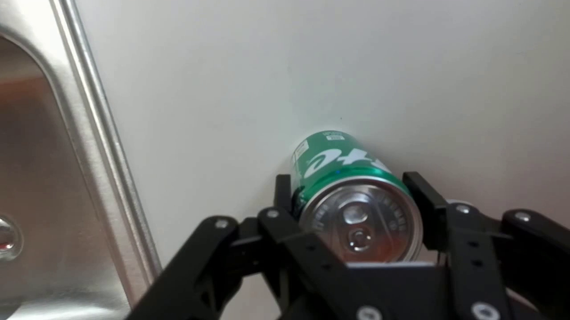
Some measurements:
Measured from the camera, the closer of the surface at (5, 243) and the surface at (317, 293) is the surface at (317, 293).
From where the picture was taken, the surface at (330, 182) is about 13.4 cm away.
As for the surface at (67, 270) and the surface at (167, 81), the farther away is the surface at (67, 270).
The depth of the surface at (72, 203) is 24.3 cm.
In camera coordinates, the surface at (40, 118) has a depth of 22.6 cm.
